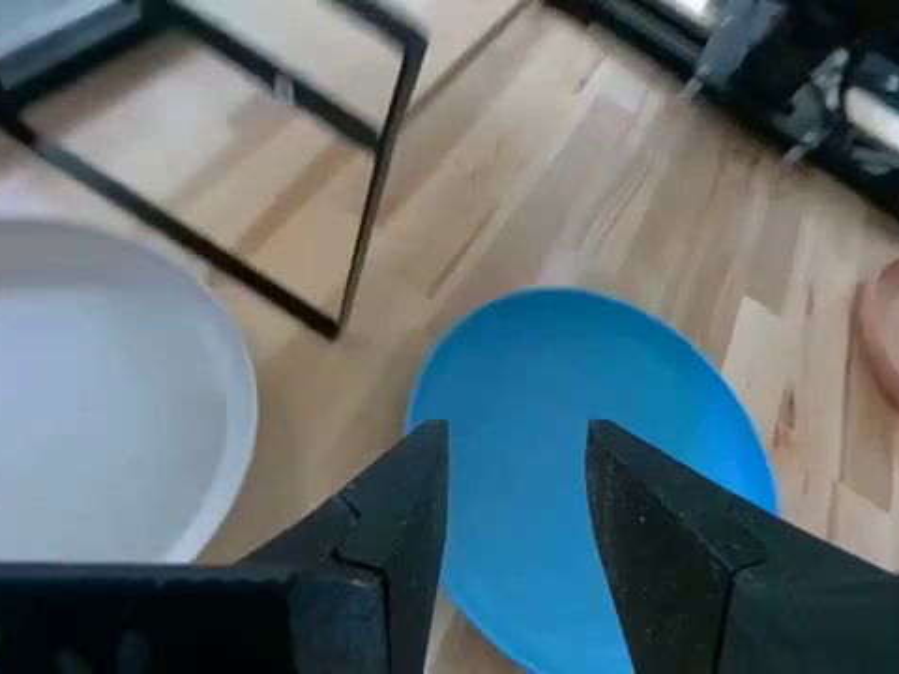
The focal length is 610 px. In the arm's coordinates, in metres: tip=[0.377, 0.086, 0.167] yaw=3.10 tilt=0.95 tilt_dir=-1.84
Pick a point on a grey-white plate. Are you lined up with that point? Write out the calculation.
Grey-white plate: pixel (36, 412)
Where the gripper would land if lowered vertically: (365, 606)
Error right in the picture: about -0.144 m
Error up in the picture: about 0.065 m
Picture right, in the arm's axes = (cos(yaw), sin(yaw)) = (cos(3.10), sin(3.10)) = (-0.999, 0.042)
Picture up, in the arm's axes = (-sin(yaw), cos(yaw)) = (-0.042, -0.999)
Move = error right * picture right + error up * picture up = -0.144 * (-0.999, 0.042) + 0.065 * (-0.042, -0.999) = (0.141, -0.071) m
Target = tip + move = (0.377, 0.086) + (0.141, -0.071) = (0.518, 0.015) m
Distance to move = sqrt(0.141^2 + (-0.071)^2) = 0.158 m
Lined up (within 0.02 m)? 0.158 >= 0.02, so no
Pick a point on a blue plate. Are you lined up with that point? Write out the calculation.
Blue plate: pixel (523, 412)
Where the gripper would land if lowered vertically: (365, 606)
Error right in the picture: about 0.071 m
Error up in the picture: about 0.096 m
Picture right, in the arm's axes = (cos(yaw), sin(yaw)) = (cos(3.10), sin(3.10)) = (-0.999, 0.042)
Picture up, in the arm's axes = (-sin(yaw), cos(yaw)) = (-0.042, -0.999)
Move = error right * picture right + error up * picture up = 0.071 * (-0.999, 0.042) + 0.096 * (-0.042, -0.999) = (-0.075, -0.093) m
Target = tip + move = (0.377, 0.086) + (-0.075, -0.093) = (0.302, -0.007) m
Distance to move = sqrt((-0.075)^2 + (-0.093)^2) = 0.119 m
Lined up (within 0.02 m)? 0.119 >= 0.02, so no
